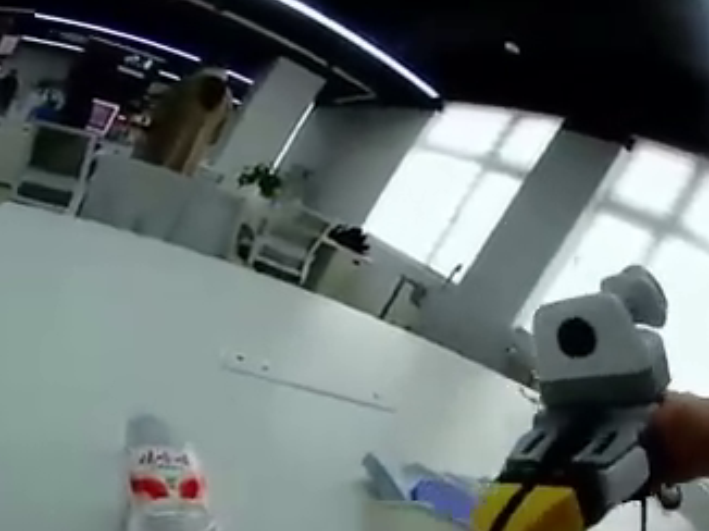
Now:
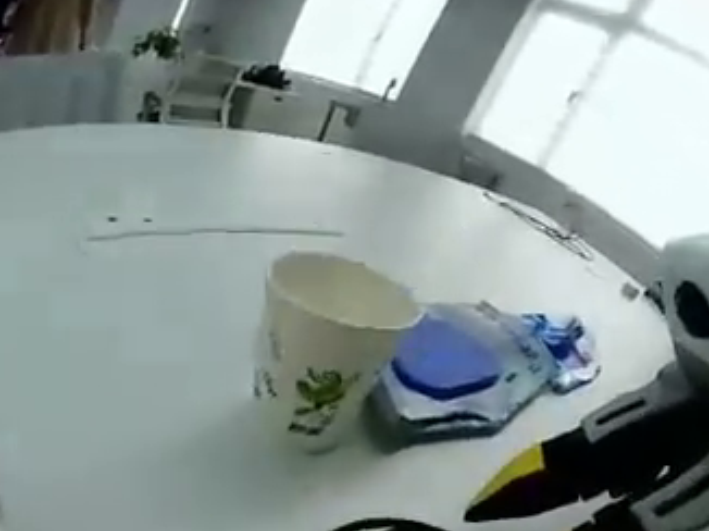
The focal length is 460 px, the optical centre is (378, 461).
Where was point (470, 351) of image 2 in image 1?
[473, 507]
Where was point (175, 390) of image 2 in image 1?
[289, 484]
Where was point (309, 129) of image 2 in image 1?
[378, 299]
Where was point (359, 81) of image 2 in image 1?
[430, 260]
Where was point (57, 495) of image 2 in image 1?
[221, 513]
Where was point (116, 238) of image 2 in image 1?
[242, 374]
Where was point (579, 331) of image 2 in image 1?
hidden
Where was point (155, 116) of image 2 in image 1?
[246, 250]
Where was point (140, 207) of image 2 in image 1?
[259, 354]
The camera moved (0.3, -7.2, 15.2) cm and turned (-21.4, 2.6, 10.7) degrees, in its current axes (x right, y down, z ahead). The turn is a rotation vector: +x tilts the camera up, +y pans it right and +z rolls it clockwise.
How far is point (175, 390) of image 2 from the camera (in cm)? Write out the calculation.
In image 1: (289, 484)
Lens distortion: too large to triangulate
Estimated depth ≈ 22.2 cm
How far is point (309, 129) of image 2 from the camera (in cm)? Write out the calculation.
In image 1: (378, 299)
Lens distortion: too large to triangulate
Estimated depth ≈ 270.2 cm
